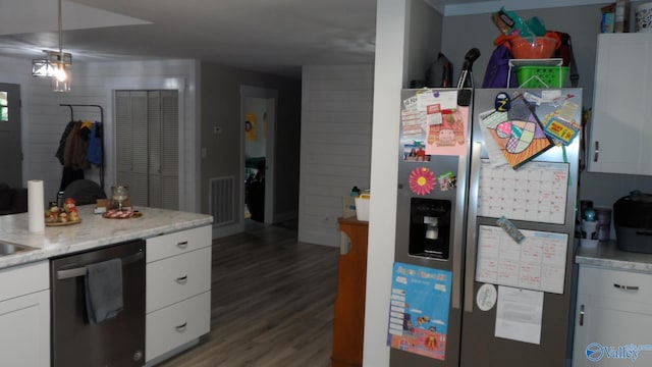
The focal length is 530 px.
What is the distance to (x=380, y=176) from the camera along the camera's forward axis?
305 centimetres

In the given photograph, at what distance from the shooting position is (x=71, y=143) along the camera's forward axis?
7.23m

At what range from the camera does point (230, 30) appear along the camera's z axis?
450cm

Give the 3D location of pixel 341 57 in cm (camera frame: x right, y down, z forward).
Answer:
(18, -141, 596)

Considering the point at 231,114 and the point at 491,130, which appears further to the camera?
the point at 231,114

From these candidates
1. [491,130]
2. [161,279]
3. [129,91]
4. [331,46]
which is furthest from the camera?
[129,91]

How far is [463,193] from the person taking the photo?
107 inches

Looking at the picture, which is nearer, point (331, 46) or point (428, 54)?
point (428, 54)

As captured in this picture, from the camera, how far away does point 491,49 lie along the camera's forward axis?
11.1 feet

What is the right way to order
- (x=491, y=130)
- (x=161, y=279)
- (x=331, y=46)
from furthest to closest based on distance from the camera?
(x=331, y=46) > (x=161, y=279) > (x=491, y=130)

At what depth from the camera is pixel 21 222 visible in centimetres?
323

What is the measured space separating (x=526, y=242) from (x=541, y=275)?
0.18 metres

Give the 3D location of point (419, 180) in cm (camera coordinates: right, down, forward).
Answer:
(49, -1, 281)

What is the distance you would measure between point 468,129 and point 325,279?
10.1 feet

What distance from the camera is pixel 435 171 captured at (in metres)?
2.77

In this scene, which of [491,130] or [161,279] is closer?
[491,130]

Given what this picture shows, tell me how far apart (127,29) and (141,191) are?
119 inches

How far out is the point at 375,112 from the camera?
304 centimetres

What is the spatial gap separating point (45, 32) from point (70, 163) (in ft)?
9.26

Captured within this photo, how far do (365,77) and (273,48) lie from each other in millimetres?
1430

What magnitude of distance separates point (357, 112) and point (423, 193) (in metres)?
3.84

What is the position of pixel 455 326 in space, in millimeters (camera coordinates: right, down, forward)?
(686, 756, 2805)

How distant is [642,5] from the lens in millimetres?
2871
